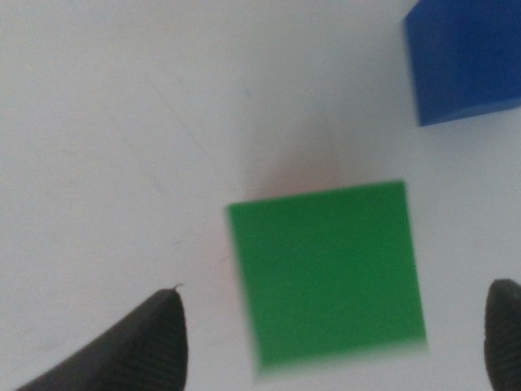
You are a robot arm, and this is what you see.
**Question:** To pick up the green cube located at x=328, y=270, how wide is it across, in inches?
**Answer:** 2.0 in.

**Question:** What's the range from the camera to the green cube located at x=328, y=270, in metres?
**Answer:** 0.143 m.

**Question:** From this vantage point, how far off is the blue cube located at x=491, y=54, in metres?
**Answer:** 0.185 m.

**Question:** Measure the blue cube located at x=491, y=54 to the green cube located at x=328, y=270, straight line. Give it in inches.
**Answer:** 4.2 in.

